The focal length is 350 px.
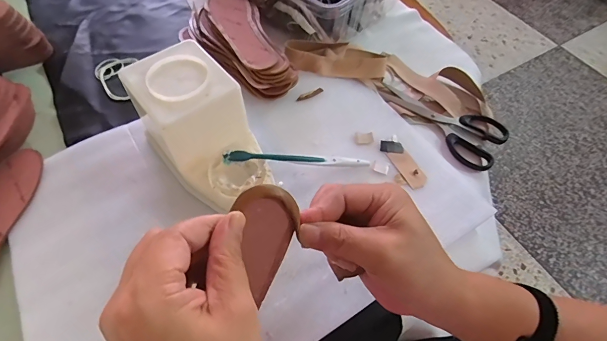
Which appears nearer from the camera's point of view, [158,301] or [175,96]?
[158,301]

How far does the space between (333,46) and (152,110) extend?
323 millimetres

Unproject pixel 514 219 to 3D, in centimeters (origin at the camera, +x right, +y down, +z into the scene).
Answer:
(72.1, 16.8, 118.6)

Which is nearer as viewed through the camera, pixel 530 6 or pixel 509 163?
pixel 509 163

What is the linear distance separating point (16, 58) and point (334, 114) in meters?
0.497

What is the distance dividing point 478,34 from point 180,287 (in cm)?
187.7

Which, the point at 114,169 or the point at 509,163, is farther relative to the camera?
the point at 509,163

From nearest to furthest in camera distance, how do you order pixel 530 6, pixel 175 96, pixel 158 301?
pixel 158 301 < pixel 175 96 < pixel 530 6

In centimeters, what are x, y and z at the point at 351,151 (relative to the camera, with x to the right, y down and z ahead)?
(6.6, -2.6, 47.5)

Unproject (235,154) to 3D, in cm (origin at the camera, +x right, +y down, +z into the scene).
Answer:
(-7.8, -1.8, 39.8)

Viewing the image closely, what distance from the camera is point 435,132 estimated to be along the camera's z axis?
50.8 centimetres

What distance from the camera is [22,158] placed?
45.8 cm

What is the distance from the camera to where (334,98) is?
513 mm

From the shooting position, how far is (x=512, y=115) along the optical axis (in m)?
1.442

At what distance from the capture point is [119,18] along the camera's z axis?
638mm

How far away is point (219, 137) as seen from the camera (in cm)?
39.4

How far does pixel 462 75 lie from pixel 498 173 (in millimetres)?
892

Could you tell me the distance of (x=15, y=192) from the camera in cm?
43.2

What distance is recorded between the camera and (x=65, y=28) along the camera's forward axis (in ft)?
1.985

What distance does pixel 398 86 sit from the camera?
0.555m

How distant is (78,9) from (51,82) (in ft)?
0.638

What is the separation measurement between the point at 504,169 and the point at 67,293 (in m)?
1.360

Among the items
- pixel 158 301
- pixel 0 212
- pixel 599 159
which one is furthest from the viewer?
pixel 599 159
